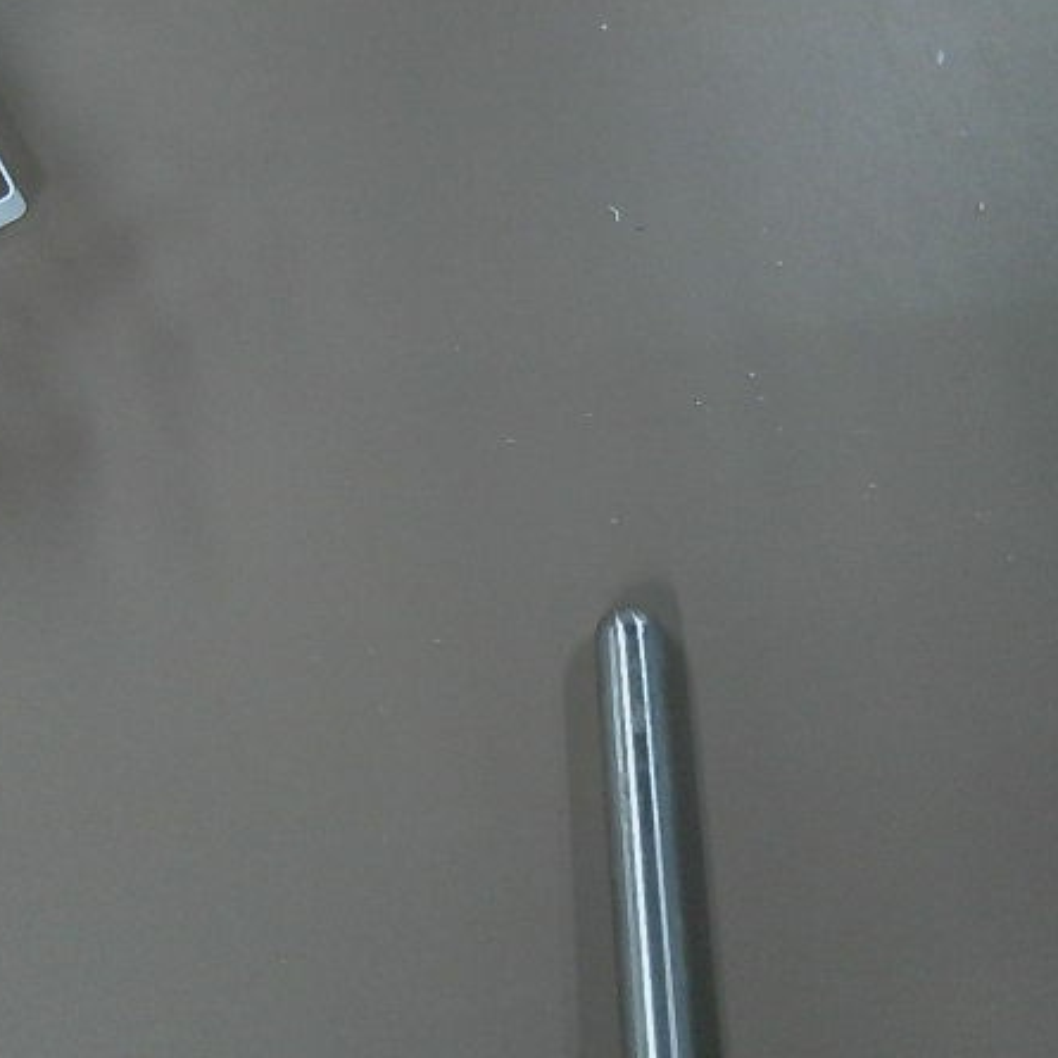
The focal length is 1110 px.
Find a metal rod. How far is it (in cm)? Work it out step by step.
Position in the image: (631, 652)
Endpoints: (611, 836), (675, 831)
Size in the image = sqrt((675 - 611)^2 + (836 - 831)^2) = 64 px
True size: about 2.2 cm
Distance = focal length * true size / size in the image = 1110 * 2.2 / 64 = 38.2 cm
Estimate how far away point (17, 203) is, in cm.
41.3
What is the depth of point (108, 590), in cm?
38.8
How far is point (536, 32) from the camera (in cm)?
45.8
